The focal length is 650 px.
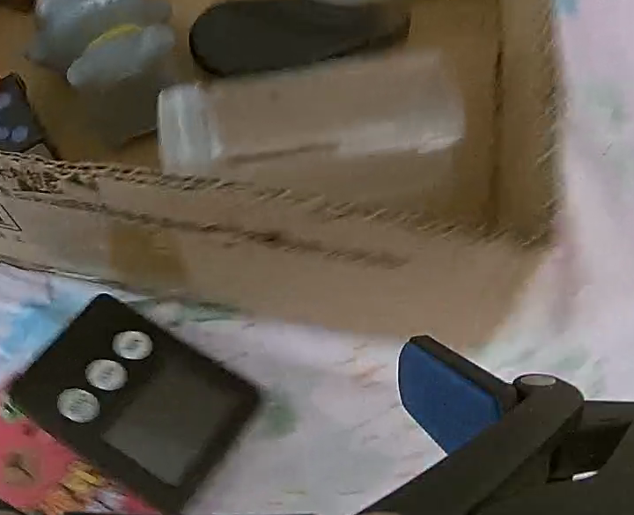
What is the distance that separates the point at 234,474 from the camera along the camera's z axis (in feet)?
0.659

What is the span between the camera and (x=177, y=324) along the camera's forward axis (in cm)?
22.1

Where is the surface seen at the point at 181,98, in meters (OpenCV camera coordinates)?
(-0.039, -0.046, 0.184)

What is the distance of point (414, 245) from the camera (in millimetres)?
154

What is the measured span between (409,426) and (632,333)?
91 millimetres

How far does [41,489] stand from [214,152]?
0.118 meters

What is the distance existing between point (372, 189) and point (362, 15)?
0.297 feet

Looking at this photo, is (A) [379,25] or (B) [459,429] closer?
(B) [459,429]

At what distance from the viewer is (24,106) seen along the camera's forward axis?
210 mm

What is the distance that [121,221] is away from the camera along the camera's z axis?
0.565 feet

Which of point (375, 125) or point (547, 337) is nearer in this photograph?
point (375, 125)

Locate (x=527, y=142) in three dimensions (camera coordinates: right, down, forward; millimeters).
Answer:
(64, -33, 187)

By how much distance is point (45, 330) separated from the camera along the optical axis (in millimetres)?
217

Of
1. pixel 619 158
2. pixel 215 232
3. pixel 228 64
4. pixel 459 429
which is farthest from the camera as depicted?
pixel 619 158

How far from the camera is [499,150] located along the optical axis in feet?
0.741

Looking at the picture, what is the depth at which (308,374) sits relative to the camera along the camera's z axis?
0.216m

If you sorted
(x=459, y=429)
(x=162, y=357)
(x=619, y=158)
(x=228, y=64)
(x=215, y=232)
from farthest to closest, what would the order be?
(x=619, y=158), (x=228, y=64), (x=162, y=357), (x=215, y=232), (x=459, y=429)

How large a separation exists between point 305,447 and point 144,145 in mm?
122

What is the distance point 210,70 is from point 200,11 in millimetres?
52

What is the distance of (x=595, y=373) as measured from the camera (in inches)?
8.52

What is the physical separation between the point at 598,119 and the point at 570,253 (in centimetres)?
6.9

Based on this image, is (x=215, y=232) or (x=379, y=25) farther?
(x=379, y=25)

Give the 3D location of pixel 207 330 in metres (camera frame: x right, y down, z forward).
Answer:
(-0.037, 0.025, 0.220)
